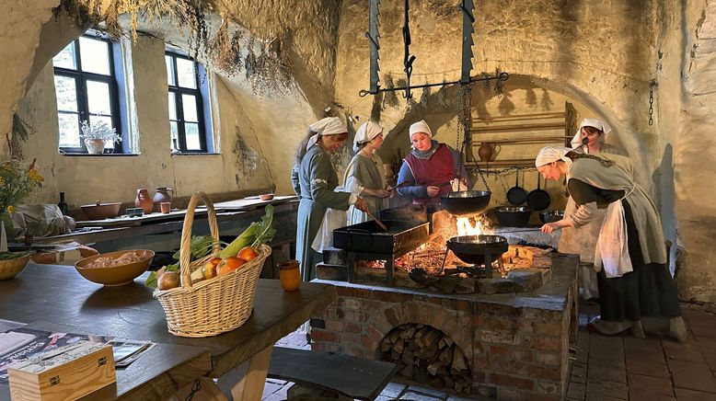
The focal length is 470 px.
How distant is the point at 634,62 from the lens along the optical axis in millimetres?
5195

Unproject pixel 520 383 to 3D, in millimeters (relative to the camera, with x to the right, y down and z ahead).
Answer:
(932, 1049, 2711)

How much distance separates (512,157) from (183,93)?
4944 millimetres

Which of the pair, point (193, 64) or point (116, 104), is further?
point (193, 64)

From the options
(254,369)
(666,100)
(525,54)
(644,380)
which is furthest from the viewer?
(525,54)

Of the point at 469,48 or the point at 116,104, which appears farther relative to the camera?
the point at 116,104

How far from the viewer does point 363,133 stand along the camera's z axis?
446 centimetres

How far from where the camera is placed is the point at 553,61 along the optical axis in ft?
18.1

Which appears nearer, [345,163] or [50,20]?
[50,20]

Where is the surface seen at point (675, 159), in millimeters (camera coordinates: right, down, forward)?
(3073, -397, 4578)

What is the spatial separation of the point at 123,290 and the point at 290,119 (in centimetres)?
502

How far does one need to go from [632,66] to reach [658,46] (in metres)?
0.30

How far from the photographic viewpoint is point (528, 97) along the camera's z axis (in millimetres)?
7035

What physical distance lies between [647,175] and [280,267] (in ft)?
16.7

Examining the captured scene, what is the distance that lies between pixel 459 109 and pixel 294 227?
9.50 feet

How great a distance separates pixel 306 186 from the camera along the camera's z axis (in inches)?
163

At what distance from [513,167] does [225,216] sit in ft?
14.1

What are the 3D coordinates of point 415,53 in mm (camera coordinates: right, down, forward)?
(759, -1938, 6234)

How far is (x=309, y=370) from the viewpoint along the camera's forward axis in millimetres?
2209

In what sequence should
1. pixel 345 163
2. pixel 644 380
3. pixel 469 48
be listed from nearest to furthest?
1. pixel 644 380
2. pixel 469 48
3. pixel 345 163

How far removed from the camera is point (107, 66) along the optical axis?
225 inches

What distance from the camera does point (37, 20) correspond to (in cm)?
358

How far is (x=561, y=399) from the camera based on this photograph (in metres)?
2.66
